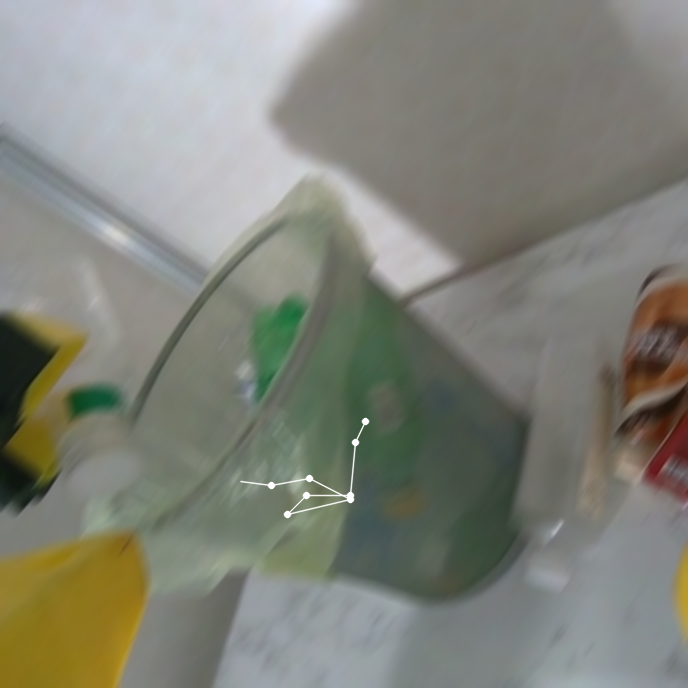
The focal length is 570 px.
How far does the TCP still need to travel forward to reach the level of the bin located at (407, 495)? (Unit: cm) 25.3 centimeters forward.
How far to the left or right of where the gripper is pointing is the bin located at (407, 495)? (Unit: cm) Around 0.3 centimeters left.
